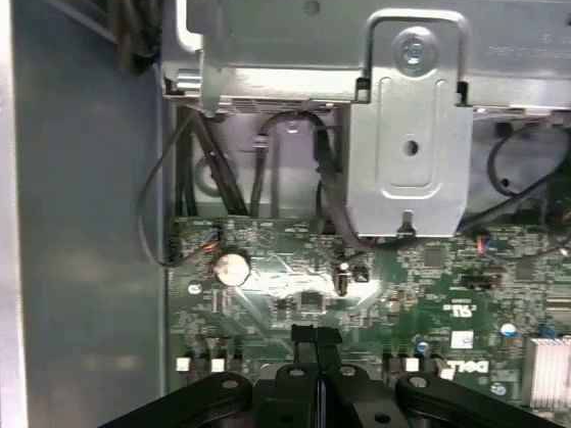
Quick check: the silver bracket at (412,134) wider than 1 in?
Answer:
yes
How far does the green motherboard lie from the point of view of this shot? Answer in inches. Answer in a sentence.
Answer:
I'd estimate 10.0 in.
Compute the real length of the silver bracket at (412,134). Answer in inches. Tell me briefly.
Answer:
close to 3.2 in
